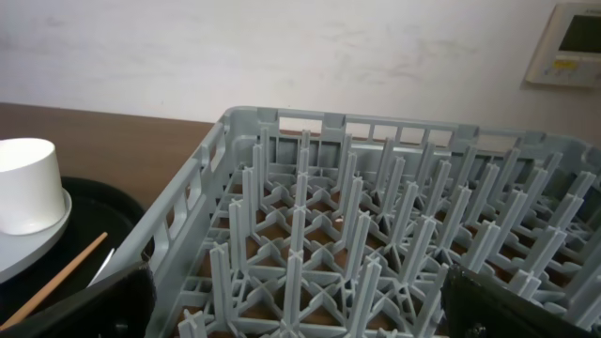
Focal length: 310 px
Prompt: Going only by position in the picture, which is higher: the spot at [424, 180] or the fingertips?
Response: the spot at [424, 180]

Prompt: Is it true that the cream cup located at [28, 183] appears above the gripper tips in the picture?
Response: yes

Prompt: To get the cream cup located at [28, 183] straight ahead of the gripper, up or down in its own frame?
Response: down

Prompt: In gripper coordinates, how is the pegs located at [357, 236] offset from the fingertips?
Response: right: 2.0 inches, down: 3.7 inches, forward: 5.8 inches

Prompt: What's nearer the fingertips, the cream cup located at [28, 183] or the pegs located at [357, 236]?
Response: the pegs

